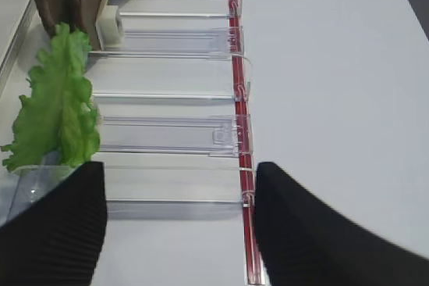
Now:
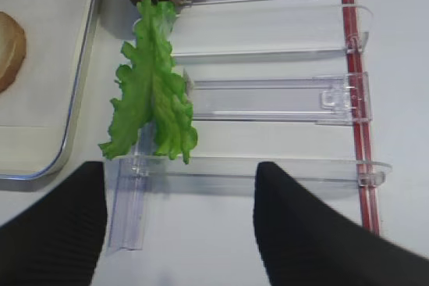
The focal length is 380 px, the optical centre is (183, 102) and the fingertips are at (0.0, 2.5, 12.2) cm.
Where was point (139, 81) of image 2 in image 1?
[50, 85]
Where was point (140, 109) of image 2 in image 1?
[47, 121]
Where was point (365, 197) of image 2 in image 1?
[248, 217]
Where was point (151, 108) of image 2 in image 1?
[58, 134]
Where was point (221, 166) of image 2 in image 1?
[124, 192]
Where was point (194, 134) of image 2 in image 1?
[96, 140]
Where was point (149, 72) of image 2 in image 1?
[60, 88]
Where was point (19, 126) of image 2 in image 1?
out of view
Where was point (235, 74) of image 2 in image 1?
[142, 113]
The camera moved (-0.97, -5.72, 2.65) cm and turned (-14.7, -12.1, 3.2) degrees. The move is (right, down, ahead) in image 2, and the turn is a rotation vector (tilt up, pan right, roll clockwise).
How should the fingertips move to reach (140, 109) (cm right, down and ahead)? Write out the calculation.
Same point in image 1: (47, 121)
Lens distortion: small
Without the rotation = (47, 121) rotated by (14.7, 12.1, -3.2) degrees = (130, 29)
Disparity in y = 29 - 109 = -80 px
Pixels from centre = 29 - 102 = -73 px
Depth = (focal length × move down - pixels from centre × move ahead) / disparity = (380 × (-5.72) - (-73) × 2.65) / (-80) = (-2173.6 - (-193.45)) / (-80) = -1980.15 / (-80) = 24.8 cm
Right of the camera = (x - centre x) × depth / focal length = (140 - 183) × 24.8 / 380 = -2.8 cm
Down from the camera = (y - centre y) × depth / focal length = (109 - 102) × 24.8 / 380 = 0.5 cm
From the fingertips = (right, down, depth) - fingertips = (-2.8, 0.5, 24.8) - (0.0, 2.5, 12.2) = (-2.8, -2.0, 12.6) cm
Between the fingers? no
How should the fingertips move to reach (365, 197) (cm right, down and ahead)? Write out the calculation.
Same point in image 1: (248, 217)
Lens distortion: small
Without the rotation = (248, 217) rotated by (14.7, 12.1, -3.2) degrees = (334, 114)
Disparity in y = 114 - 197 = -83 px
Pixels from centre = 114 - 102 = 12 px
Depth = (focal length × move down - pixels from centre × move ahead) / disparity = (380 × (-5.72) - 12 × 2.65) / (-83) = (-2173.6 - 31.8) / (-83) = -2205.4 / (-83) = 26.6 cm
Right of the camera ≈ 12.6 cm
Down from the camera ≈ 6.5 cm
From the fingertips = (right, down, depth) - fingertips = (12.6, 6.5, 26.6) - (0.0, 2.5, 12.2) = (12.6, 4.0, 14.4) cm
Between the fingers? no
